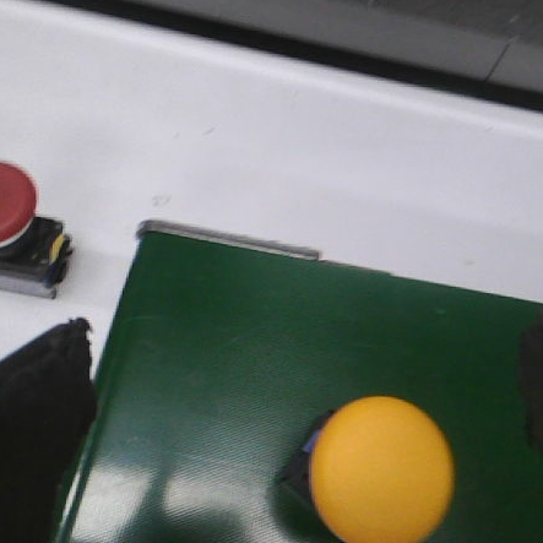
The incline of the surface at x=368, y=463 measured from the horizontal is 7 degrees.
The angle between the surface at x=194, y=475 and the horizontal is 0 degrees.
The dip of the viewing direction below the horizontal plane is 70 degrees.
